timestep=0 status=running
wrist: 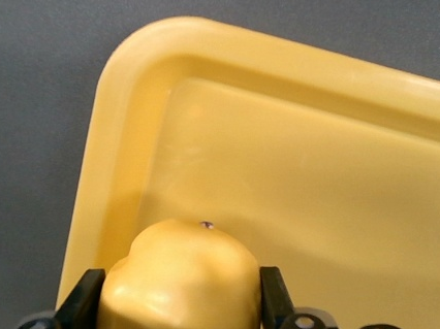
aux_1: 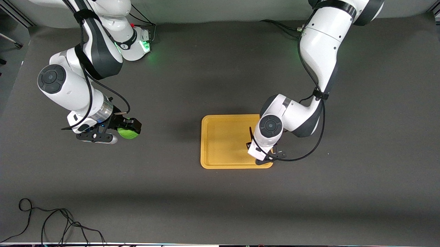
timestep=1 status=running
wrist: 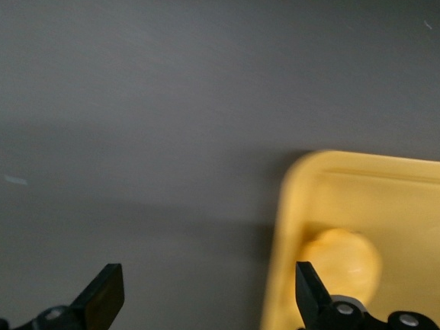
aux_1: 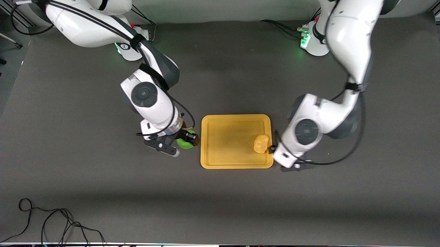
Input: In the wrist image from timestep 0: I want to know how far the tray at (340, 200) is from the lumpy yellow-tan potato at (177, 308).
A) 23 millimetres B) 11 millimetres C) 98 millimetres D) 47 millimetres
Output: C) 98 millimetres
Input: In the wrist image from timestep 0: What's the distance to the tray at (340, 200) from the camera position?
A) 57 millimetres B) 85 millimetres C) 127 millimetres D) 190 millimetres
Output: D) 190 millimetres
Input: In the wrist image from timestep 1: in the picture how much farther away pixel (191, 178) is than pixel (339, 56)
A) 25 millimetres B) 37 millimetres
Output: B) 37 millimetres
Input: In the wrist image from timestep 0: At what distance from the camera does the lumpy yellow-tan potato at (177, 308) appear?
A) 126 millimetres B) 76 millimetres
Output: A) 126 millimetres
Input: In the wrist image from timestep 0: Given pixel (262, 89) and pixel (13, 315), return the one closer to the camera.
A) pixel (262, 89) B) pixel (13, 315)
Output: A) pixel (262, 89)
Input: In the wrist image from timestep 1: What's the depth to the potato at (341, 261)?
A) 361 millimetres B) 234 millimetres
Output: B) 234 millimetres
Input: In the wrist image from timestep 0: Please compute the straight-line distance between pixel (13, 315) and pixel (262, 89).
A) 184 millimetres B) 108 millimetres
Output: A) 184 millimetres
